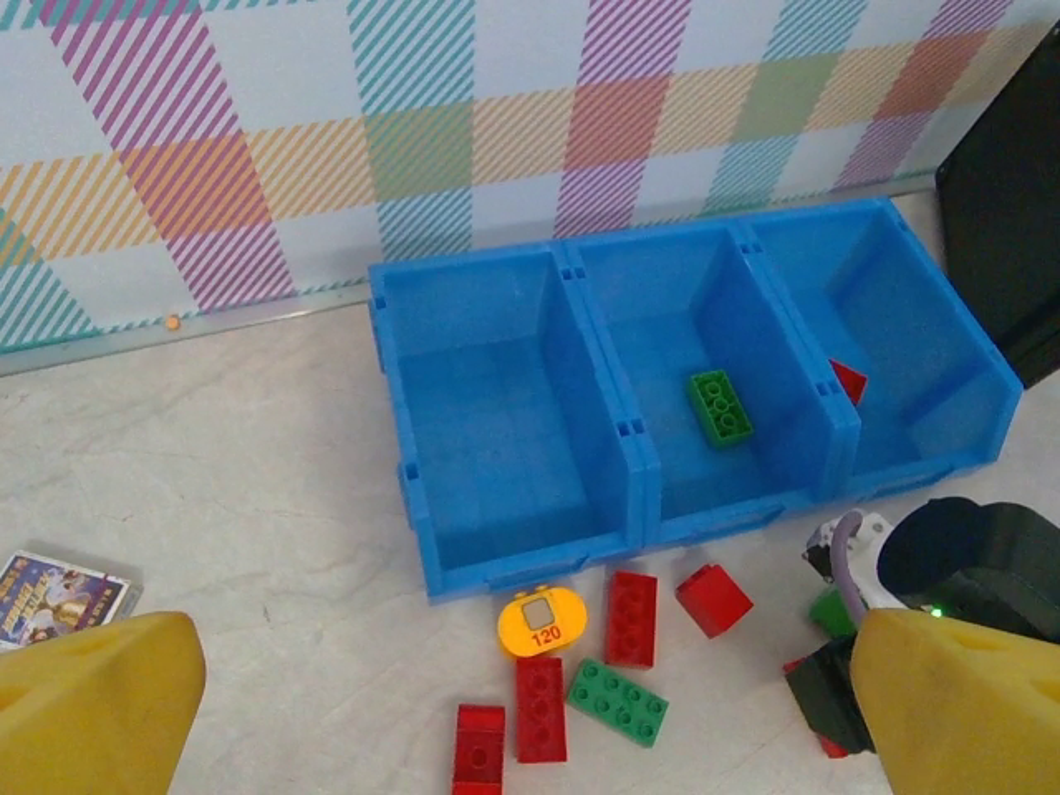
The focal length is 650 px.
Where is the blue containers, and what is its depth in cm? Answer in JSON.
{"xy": [530, 555], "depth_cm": 44.7}
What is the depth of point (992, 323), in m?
0.577
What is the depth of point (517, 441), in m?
0.550
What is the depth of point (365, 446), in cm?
53.8
